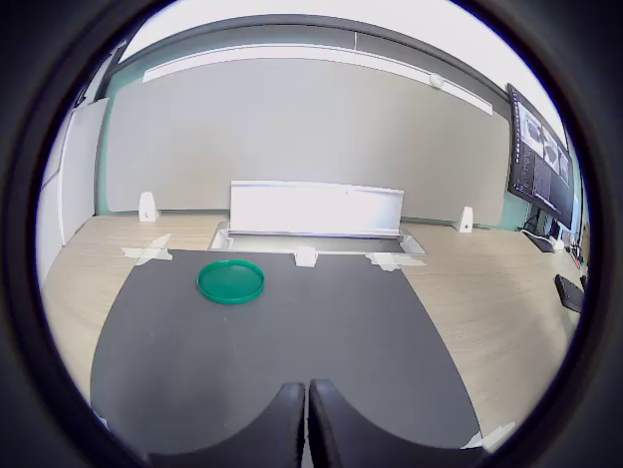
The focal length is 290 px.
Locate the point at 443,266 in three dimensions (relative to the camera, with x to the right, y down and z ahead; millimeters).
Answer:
(210, 52, 406)

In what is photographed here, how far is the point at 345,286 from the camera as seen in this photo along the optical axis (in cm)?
34.5

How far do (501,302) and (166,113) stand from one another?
0.663 metres

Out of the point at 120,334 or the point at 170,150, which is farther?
the point at 170,150

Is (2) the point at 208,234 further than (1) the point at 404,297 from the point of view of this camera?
Yes

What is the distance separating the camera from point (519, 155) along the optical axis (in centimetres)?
46.1

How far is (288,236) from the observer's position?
0.498 m

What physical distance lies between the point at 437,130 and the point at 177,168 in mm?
502

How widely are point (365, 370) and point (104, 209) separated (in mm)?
678

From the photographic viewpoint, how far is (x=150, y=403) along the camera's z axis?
5.50 inches

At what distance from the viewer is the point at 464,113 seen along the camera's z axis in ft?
1.450

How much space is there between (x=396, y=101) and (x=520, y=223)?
2.003ft

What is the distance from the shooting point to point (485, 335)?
25.4cm

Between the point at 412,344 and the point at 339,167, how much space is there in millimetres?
332

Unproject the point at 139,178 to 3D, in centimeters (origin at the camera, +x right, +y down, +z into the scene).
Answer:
(-35.5, -11.8, 44.8)

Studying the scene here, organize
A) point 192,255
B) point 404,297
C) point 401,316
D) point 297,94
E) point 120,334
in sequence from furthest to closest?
point 297,94, point 192,255, point 404,297, point 401,316, point 120,334

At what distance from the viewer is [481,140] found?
1.543 ft

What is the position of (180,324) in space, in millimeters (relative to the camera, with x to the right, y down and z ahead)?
(-137, 94, 249)

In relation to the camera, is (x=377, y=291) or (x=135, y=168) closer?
(x=377, y=291)

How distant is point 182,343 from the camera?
0.225 metres

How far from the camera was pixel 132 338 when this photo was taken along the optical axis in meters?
0.207

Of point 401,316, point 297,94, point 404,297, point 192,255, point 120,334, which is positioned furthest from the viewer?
point 297,94

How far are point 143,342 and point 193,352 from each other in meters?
0.064
